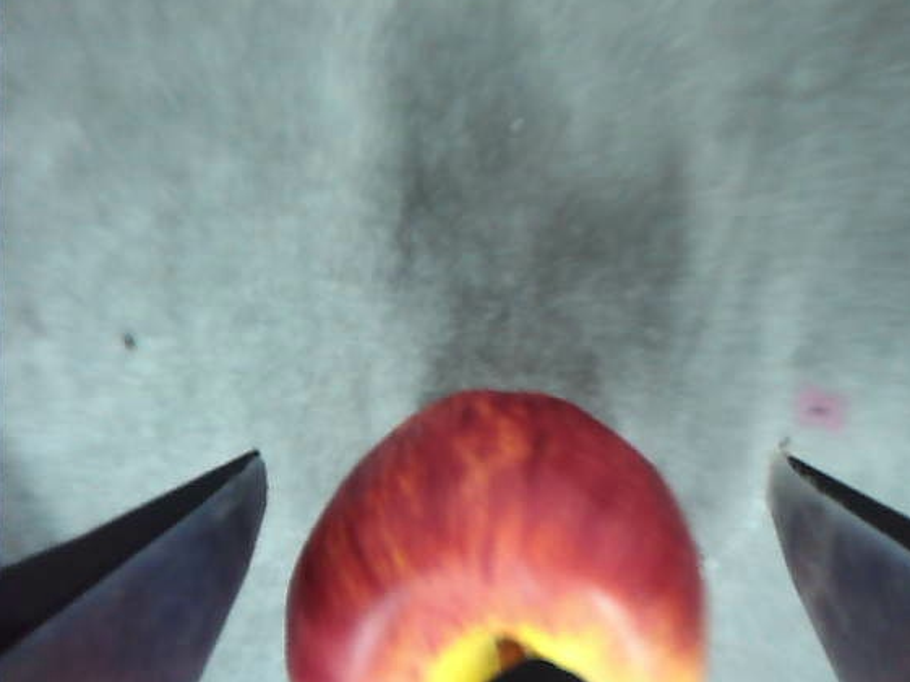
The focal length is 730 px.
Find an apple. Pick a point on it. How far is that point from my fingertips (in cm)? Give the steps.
Where the fingertips would meet: pixel (526, 471), depth: about 13.4 cm
Apple: pixel (495, 567), depth: about 10.4 cm
Ahead = object depth - fingertip depth = 10.4 - 13.4 = -3.0 cm
Right of the fingertips: about -0.4 cm
Down from the fingertips: about 0.8 cm
Total distance = sqrt(ahead^2 + right^2 + down^2) = sqrt((-3.0)^2 + (-0.4)^2 + 0.8^2) = 3.1 cm
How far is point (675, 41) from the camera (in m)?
0.15
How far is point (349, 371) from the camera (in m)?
0.17
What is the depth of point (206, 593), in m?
0.11
